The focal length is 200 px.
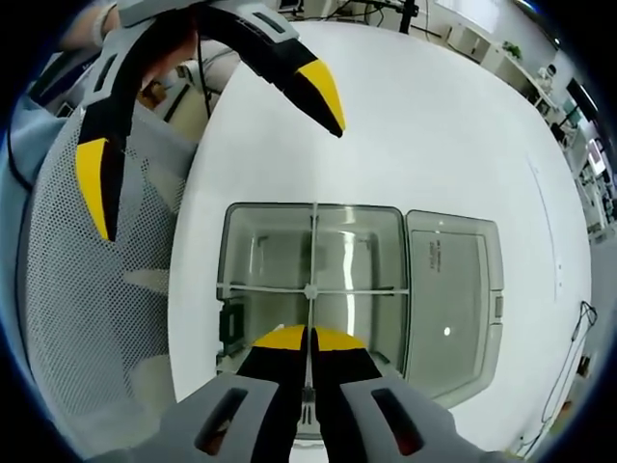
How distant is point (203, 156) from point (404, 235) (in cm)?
21.5

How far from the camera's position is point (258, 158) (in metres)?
0.192

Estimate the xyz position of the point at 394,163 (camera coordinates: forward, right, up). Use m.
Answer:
(0.188, 0.088, 0.075)

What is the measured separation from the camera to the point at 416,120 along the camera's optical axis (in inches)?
8.13

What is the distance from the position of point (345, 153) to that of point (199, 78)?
1006 mm

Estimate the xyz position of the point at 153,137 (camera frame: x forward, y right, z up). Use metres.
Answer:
(0.151, -0.165, 0.105)

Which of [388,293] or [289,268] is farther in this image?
[289,268]

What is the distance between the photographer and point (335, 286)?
158 mm

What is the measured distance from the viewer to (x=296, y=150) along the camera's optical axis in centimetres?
19.3

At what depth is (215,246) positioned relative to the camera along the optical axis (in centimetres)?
16.9

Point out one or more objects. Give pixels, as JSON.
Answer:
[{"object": "divider", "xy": [314, 245]}]

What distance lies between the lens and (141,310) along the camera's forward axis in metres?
0.156

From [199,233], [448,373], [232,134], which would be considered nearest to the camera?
[448,373]

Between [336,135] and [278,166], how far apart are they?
85mm

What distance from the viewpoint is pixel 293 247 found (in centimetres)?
16.7

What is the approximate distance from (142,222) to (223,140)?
5.07 inches

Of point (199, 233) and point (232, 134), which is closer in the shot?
point (199, 233)

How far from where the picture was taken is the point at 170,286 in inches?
6.28
